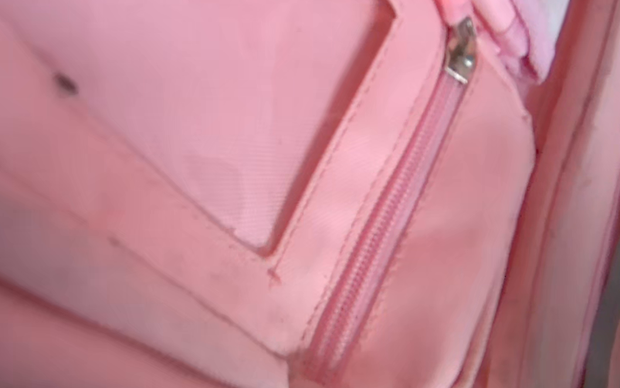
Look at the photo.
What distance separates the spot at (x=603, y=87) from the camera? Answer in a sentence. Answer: Its depth is about 17.6 centimetres.
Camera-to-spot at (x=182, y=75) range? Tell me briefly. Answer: Close to 7.3 centimetres.
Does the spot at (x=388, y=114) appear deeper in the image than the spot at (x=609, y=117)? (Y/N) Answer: N
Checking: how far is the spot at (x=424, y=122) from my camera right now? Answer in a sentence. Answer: I'd say 12.1 centimetres.
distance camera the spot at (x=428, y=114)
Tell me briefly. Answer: Roughly 12.2 centimetres from the viewpoint.
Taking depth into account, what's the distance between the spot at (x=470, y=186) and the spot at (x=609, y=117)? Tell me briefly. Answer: approx 8.2 centimetres
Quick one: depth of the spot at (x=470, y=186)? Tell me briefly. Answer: 13.7 centimetres.
